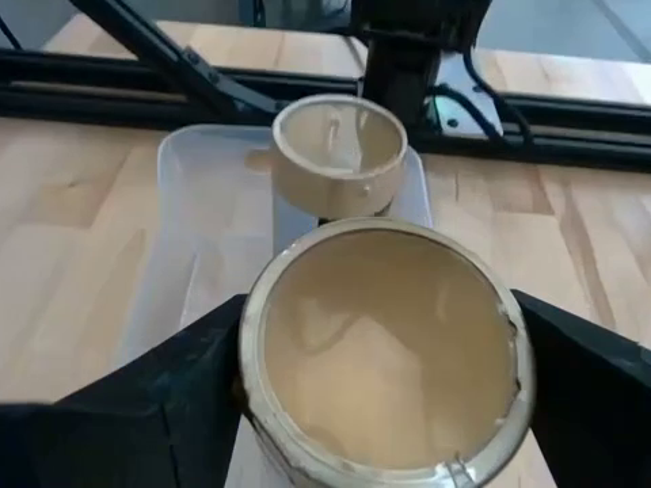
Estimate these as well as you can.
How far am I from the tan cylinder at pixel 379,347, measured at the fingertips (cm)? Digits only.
2.0
